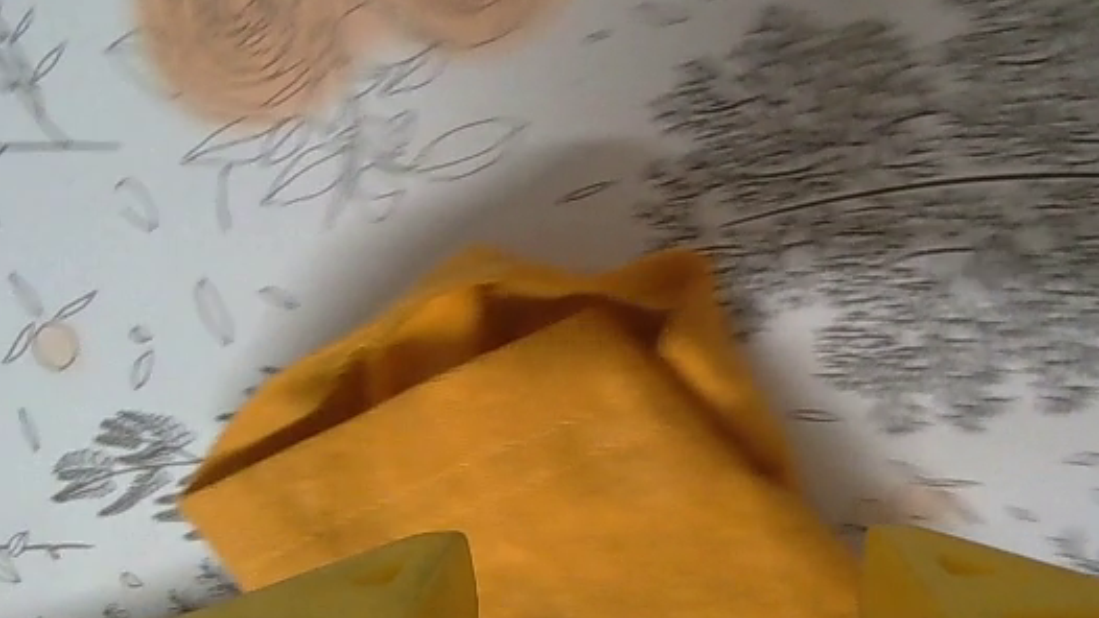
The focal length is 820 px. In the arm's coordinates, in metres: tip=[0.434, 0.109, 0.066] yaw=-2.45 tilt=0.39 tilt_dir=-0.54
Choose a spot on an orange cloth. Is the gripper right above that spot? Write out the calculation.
Orange cloth: at (571, 418)
Spot straight below the gripper: (694, 473)
Error right in the picture ≈ -0.019 m
Error up in the picture ≈ 0.009 m
Picture right, in the arm's axes = (cos(yaw), sin(yaw)) = (cos(-2.45), sin(-2.45)) = (-0.770, -0.638)
Picture up, in the arm's axes = (-sin(yaw), cos(yaw)) = (0.638, -0.770)
Move = error right * picture right + error up * picture up = -0.019 * (-0.770, -0.638) + 0.009 * (0.638, -0.770) = (0.020, 0.005) m
Goal = tip + move = (0.434, 0.109) + (0.020, 0.005) = (0.454, 0.114) m
Distance to move = sqrt(0.020^2 + 0.005^2) = 0.021 m
Lined up (within 0.02 m)? 0.021 >= 0.02, so no
